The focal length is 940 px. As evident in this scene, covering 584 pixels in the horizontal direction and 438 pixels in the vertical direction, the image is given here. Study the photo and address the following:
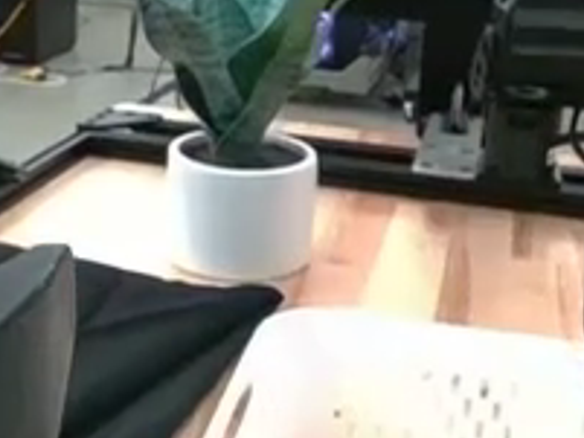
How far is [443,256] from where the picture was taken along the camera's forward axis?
2.471ft

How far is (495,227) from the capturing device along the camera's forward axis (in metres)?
0.809

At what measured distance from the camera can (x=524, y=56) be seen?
2.369ft

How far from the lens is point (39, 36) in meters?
4.602

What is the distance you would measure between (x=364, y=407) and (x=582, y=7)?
0.404 metres

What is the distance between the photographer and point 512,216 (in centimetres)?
83.9

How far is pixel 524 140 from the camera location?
844 millimetres

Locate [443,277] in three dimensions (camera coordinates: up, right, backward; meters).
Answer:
(-0.042, 0.112, -0.720)

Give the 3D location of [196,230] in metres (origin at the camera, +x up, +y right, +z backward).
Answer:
(-0.007, -0.070, -0.680)

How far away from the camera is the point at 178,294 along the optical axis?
0.608 meters

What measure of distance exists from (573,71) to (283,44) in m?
0.234

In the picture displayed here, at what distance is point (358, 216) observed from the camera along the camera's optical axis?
2.691 ft

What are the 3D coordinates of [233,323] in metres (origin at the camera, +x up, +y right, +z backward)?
(-0.063, -0.037, -0.587)

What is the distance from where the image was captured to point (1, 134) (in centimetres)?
360.6
